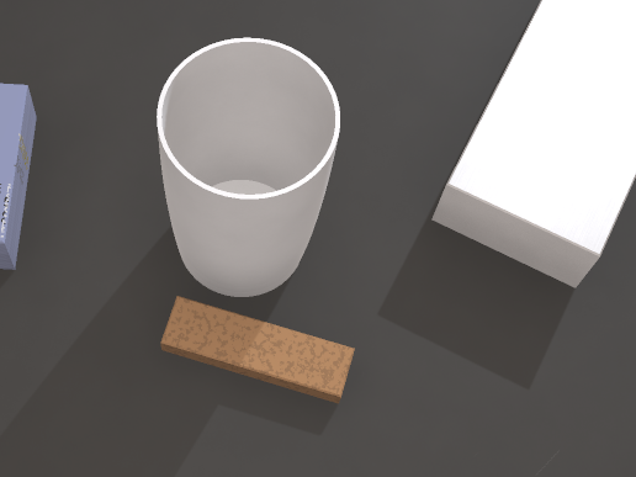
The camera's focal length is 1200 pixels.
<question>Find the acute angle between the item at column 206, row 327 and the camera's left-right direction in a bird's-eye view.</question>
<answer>16 degrees</answer>
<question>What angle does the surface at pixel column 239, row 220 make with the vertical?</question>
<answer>1 degree</answer>
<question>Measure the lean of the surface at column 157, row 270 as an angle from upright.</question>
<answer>90 degrees</answer>
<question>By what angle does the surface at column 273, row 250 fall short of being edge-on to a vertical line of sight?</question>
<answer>2 degrees</answer>
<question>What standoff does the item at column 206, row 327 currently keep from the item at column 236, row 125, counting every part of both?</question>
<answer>1.0 cm</answer>
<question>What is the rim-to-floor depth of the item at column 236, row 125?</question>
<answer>12.2 cm</answer>
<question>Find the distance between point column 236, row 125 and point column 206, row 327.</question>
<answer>9.7 cm</answer>
